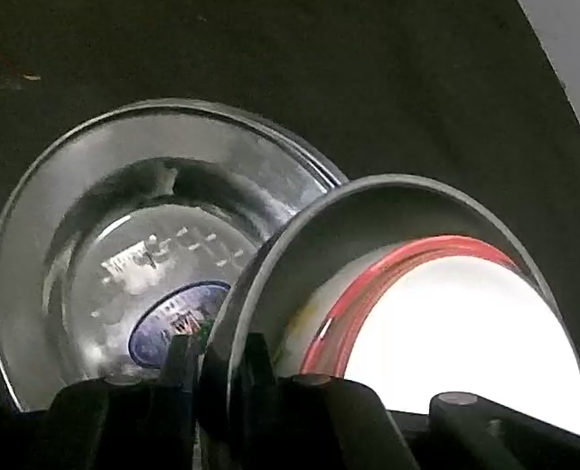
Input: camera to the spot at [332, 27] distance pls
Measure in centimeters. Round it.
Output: It's about 38 centimeters away.
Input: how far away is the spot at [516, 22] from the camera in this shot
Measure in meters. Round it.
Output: Looks like 0.51 meters.
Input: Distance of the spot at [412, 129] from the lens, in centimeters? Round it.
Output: The camera is 38 centimeters from the spot at [412, 129].
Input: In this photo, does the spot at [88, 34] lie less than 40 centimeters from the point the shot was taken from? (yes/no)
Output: Yes.
